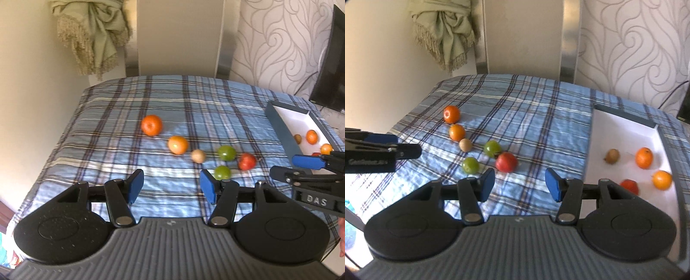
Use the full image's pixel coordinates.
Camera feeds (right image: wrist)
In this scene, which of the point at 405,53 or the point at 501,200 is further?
the point at 405,53

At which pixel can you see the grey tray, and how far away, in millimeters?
(625, 131), 296 millimeters

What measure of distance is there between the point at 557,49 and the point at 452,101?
14.35 inches

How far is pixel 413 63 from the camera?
1.515 feet

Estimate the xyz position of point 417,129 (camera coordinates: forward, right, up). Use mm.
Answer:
(316, -237, 7)

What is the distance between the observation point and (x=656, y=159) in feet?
0.752

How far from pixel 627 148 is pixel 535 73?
1.339ft

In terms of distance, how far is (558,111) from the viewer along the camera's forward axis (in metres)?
0.361

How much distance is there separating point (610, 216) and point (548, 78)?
0.544m

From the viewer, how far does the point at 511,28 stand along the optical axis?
471 millimetres

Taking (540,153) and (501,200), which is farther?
(540,153)

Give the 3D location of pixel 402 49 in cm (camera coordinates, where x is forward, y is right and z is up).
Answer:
(39.1, -41.5, 29.2)

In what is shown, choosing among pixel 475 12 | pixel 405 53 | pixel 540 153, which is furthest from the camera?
pixel 475 12

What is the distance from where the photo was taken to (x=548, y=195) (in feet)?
0.662

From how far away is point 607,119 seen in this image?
1.023 ft

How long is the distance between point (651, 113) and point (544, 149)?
366 mm

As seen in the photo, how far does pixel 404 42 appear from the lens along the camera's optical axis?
0.386 metres

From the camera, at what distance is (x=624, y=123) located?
0.979 ft
